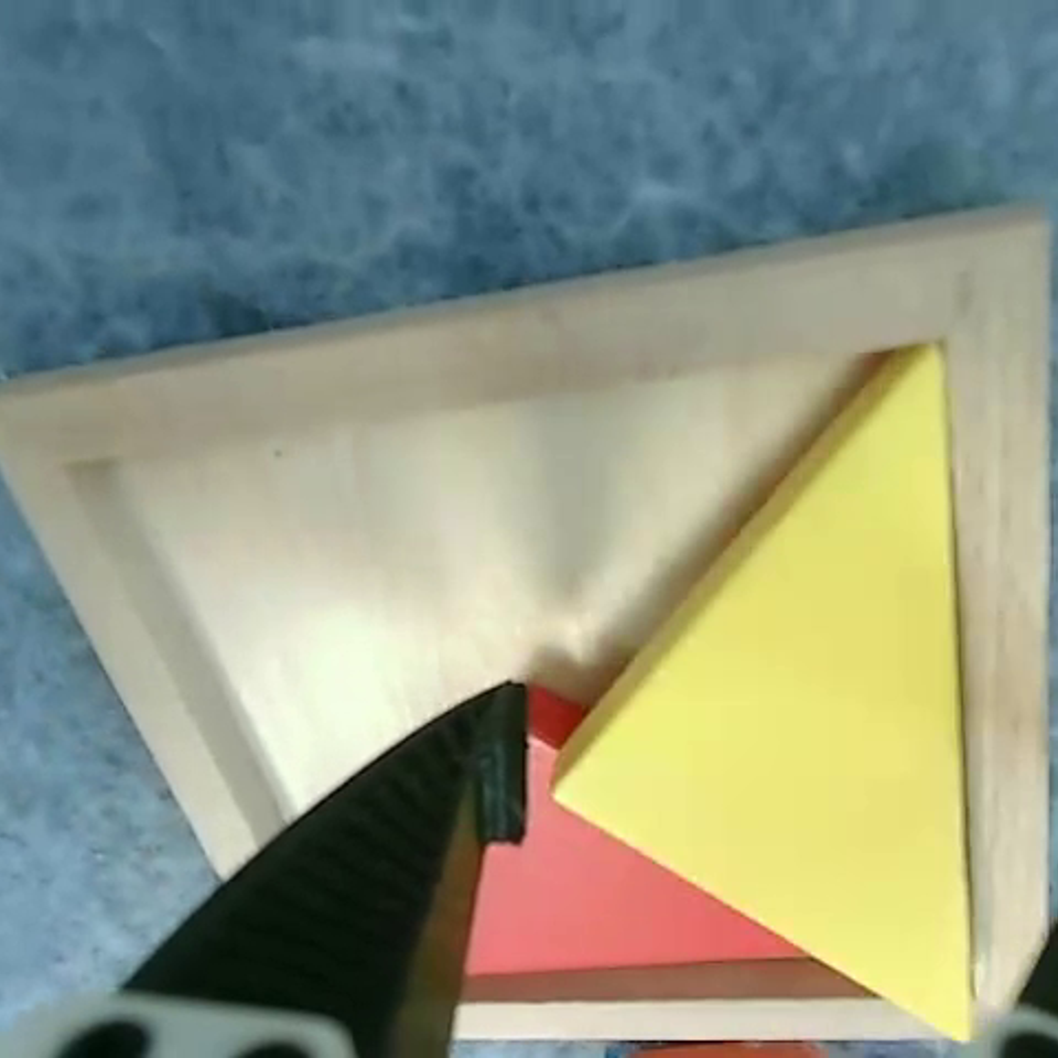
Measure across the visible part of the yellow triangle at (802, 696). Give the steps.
Physical size: about 4.4 cm
Edges: (599, 705), (960, 690)
Size in the image = sqrt((960 - 599)^2 + (705 - 690)^2) = 361 px
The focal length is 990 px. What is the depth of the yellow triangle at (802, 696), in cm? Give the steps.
Depth = focal length * physical size / size in the image = 990 * 4.4 / 361 = 12.1 cm
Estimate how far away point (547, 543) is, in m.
0.124
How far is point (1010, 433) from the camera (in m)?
0.103
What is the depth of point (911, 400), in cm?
10.1
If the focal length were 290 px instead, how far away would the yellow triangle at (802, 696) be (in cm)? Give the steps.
Depth = focal length * physical size / size in the image = 290 * 4.4 / 361 = 3.5 cm
